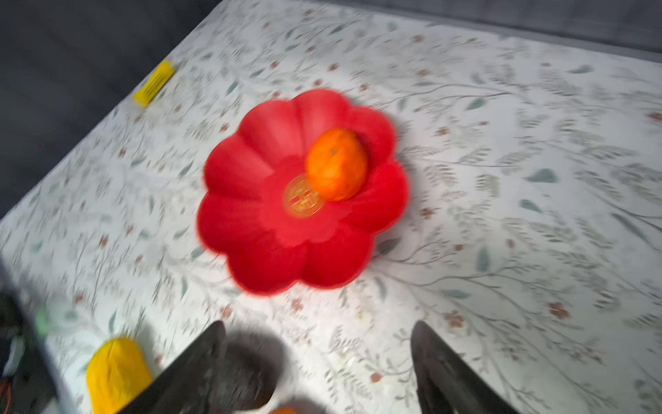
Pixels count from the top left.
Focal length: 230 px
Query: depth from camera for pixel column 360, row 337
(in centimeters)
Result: 24.0
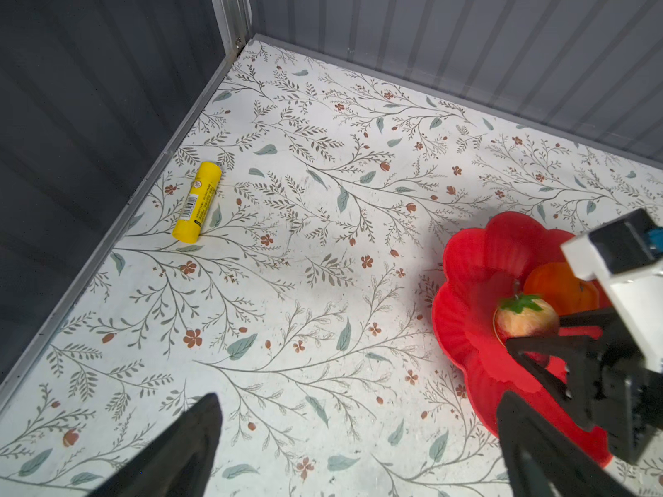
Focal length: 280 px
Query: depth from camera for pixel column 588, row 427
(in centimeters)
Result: 19.2
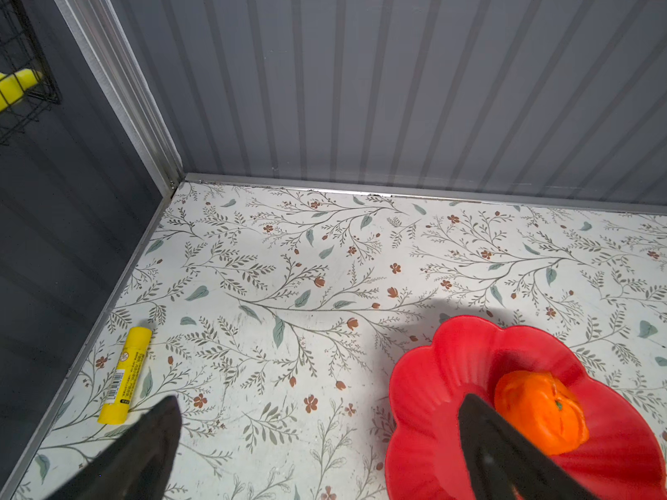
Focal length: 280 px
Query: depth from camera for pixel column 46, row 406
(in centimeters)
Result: 33.7
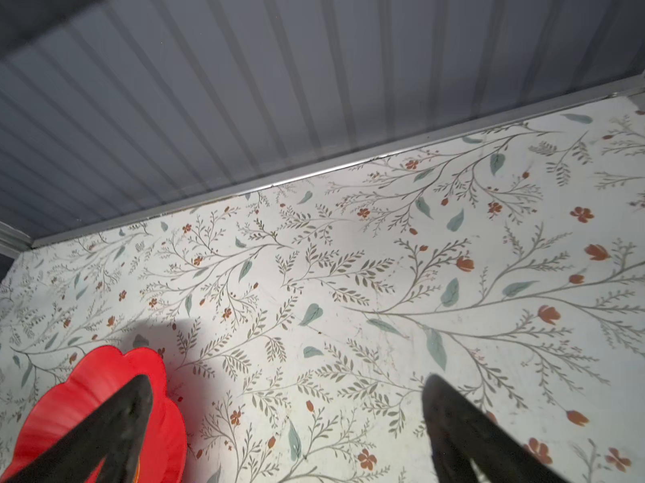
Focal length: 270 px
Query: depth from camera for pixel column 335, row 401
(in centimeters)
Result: 27.7
